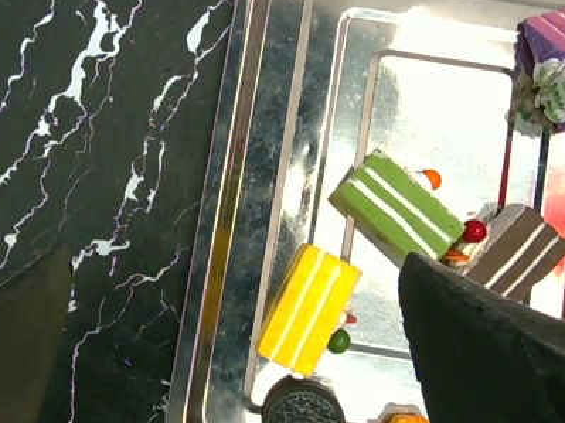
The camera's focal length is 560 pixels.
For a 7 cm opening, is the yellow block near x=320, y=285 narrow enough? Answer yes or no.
Yes
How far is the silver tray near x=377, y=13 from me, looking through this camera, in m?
The camera is 0.333 m from the silver tray near x=377, y=13.
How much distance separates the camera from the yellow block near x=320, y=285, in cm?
Roughly 29.1 cm from the viewpoint.
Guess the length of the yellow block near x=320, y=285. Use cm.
Roughly 6.2 cm.
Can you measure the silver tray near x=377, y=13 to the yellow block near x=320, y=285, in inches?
6.6 in or so.
